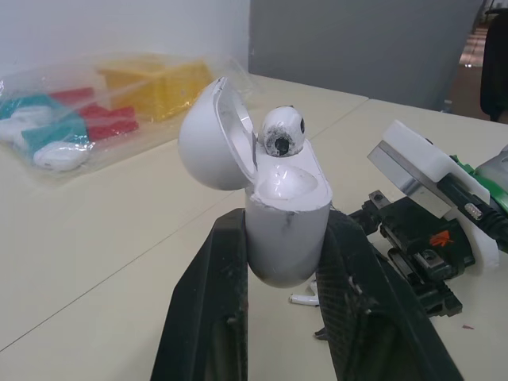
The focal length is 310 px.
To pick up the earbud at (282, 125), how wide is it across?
roughly 1.1 centimetres

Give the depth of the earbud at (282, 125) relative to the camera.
roughly 7.7 centimetres

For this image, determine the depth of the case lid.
roughly 6.6 centimetres

